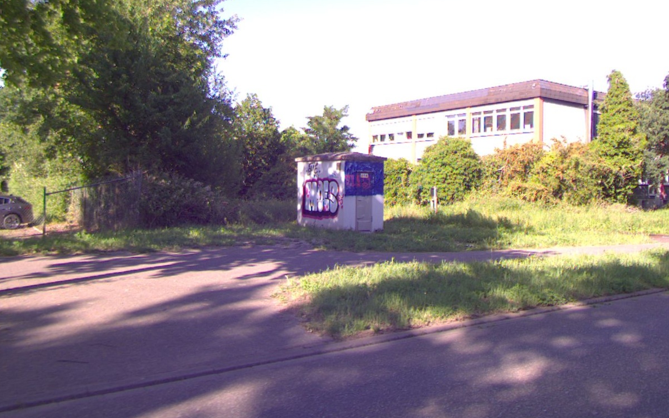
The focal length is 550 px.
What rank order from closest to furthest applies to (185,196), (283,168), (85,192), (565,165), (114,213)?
(185,196)
(114,213)
(85,192)
(565,165)
(283,168)

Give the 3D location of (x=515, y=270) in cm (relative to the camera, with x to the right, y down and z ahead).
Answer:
(277, 89, 854)

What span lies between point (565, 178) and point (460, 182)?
5569 millimetres

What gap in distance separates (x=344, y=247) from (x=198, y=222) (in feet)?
22.4

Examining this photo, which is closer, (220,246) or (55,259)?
(55,259)

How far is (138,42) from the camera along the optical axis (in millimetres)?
18690

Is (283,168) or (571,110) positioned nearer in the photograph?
(571,110)

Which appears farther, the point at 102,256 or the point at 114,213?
the point at 114,213

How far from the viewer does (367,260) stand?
9.99 m

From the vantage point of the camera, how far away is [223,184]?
851 inches

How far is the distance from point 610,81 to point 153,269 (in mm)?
30150

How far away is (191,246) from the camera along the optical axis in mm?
11593

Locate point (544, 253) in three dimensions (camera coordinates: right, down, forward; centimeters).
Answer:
(395, 80, 1051)

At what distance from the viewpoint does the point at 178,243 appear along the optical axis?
12085mm

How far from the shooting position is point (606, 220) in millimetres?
22365

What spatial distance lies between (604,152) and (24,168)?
40572mm

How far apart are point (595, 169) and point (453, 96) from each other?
15.4 metres

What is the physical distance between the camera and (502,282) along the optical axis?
7770mm

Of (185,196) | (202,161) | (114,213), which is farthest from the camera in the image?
(202,161)

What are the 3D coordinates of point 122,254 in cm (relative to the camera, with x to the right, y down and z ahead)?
(-396, 82, 1014)

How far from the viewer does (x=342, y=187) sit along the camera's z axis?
1756cm

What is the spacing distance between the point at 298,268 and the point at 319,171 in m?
9.52

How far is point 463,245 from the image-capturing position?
13.0 metres
